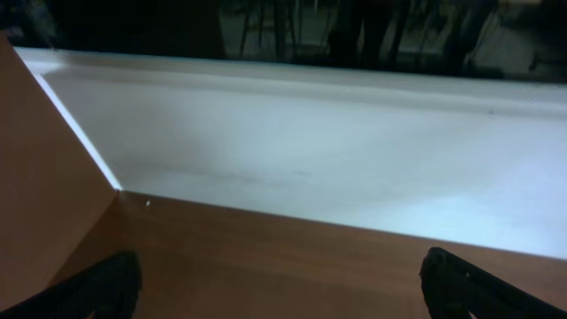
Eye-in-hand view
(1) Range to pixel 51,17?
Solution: Its depth is about 21.9 inches.
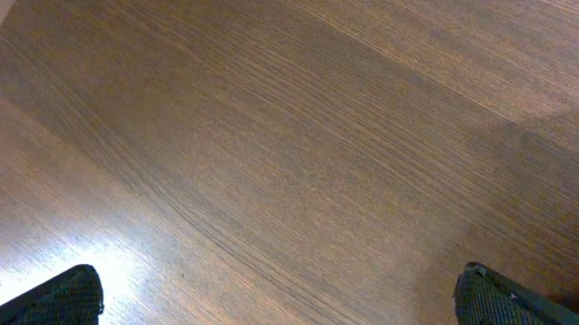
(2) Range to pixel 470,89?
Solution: Its depth is about 14.2 inches.
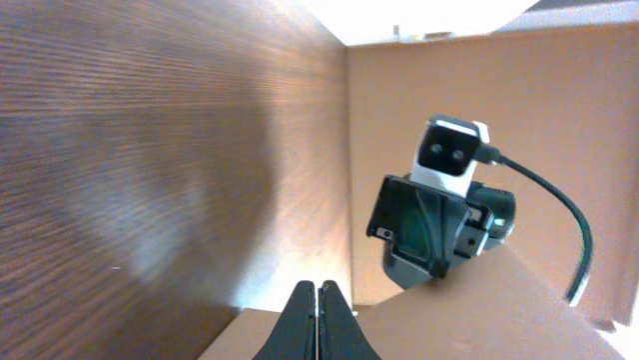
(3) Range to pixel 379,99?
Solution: Its depth is about 34.9 inches.
